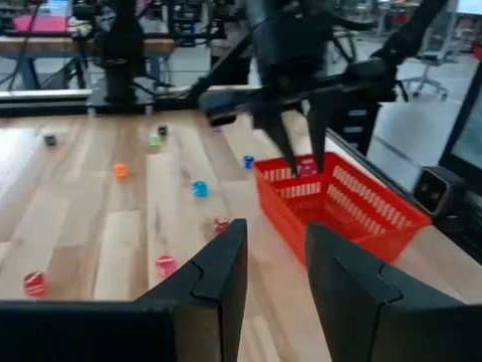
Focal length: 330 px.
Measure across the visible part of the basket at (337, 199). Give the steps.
Actual size ≈ 14.6 cm
Opposite edges: (263, 208), (413, 207)
Size in pixels = √((413 - 263)² + (208 - 207)²) = 150 px
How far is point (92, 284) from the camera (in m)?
0.279
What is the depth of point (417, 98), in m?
4.078
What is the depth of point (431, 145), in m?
2.810
